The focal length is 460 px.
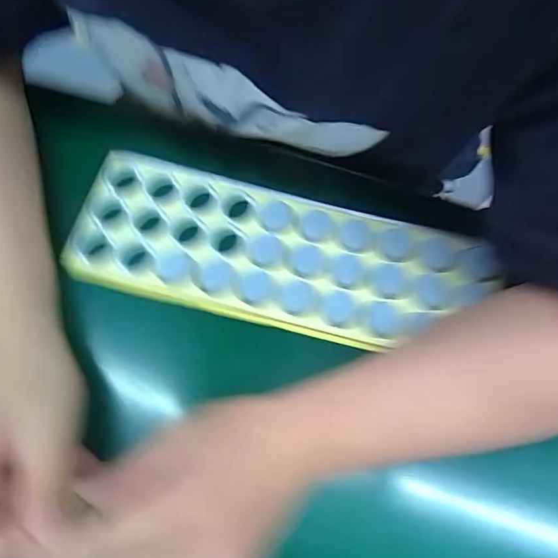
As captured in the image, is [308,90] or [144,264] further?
[144,264]

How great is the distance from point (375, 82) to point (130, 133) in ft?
0.933

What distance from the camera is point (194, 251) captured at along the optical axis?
0.349 metres

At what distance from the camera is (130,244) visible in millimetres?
351

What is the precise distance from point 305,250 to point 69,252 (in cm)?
17.7

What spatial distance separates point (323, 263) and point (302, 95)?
127mm

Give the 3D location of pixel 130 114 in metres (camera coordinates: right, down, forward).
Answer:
(-0.139, -0.152, 0.433)

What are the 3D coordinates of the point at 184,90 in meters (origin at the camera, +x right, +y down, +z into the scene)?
(-0.067, -0.134, 0.333)

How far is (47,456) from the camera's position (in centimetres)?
23.6

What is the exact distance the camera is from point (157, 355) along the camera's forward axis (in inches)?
22.23

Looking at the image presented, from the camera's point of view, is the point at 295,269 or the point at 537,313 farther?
the point at 295,269

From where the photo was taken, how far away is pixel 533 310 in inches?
10.77

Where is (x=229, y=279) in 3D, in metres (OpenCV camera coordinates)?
(-0.037, 0.000, 0.340)

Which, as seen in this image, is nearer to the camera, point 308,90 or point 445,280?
point 308,90

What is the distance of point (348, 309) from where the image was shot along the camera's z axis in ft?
1.097

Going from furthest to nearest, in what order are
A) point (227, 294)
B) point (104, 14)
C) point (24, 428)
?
1. point (227, 294)
2. point (104, 14)
3. point (24, 428)

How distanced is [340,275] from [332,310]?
2.9 centimetres

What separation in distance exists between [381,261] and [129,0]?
231 millimetres

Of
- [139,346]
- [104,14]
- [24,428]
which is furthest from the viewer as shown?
[139,346]

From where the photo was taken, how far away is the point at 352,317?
13.05 inches

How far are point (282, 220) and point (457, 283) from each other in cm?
14.2

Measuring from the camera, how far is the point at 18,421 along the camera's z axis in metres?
0.236

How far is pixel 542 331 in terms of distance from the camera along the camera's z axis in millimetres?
267
